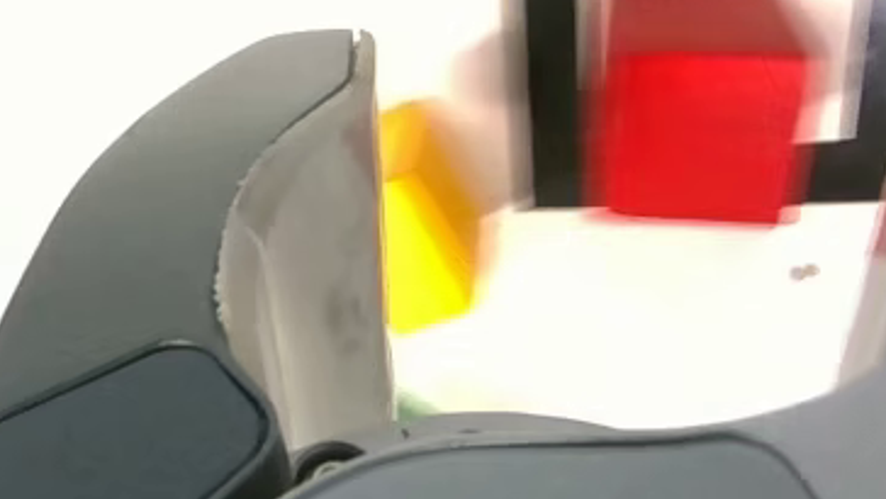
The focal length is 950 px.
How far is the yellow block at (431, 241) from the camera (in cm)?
24.2
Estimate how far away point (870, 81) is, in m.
0.226
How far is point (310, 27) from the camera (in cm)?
24.2
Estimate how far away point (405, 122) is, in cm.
24.3
